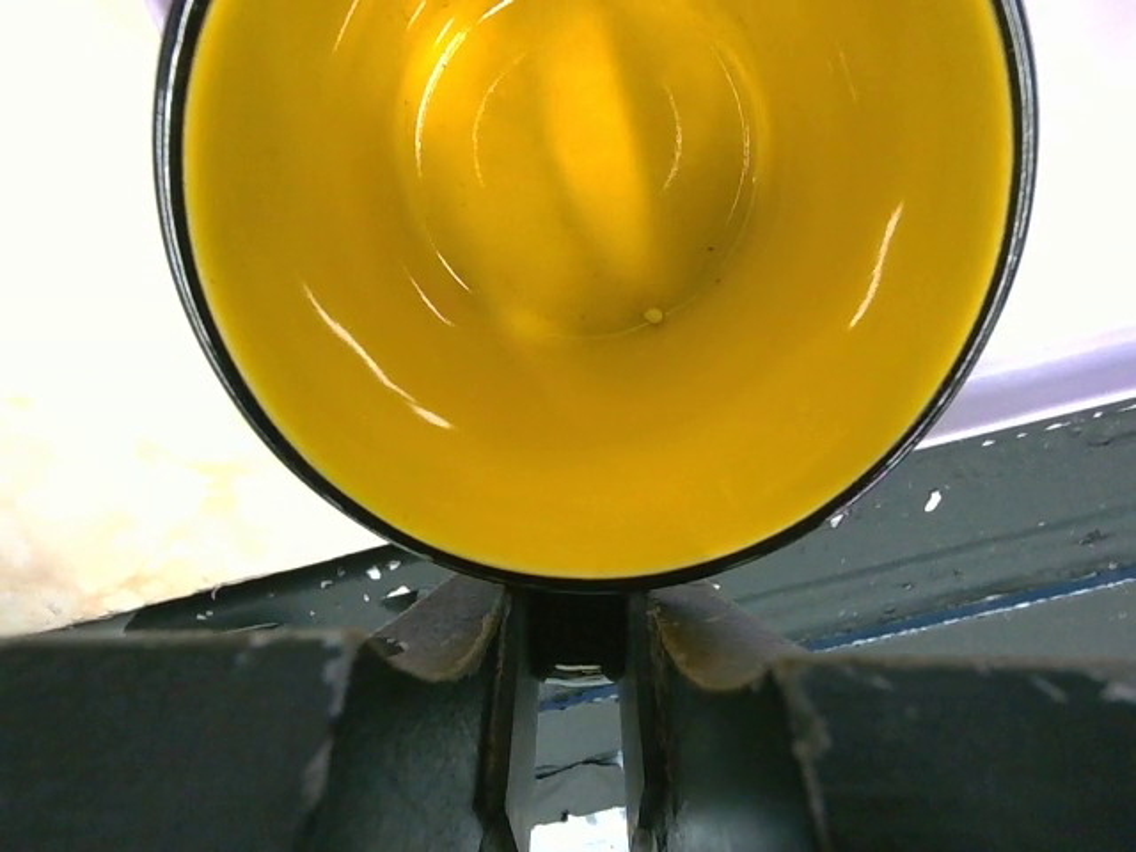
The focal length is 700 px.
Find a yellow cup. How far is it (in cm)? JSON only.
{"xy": [590, 291], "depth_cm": 14.1}
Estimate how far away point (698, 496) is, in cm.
9.8
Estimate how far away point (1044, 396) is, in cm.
17.3
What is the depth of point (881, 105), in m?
0.09
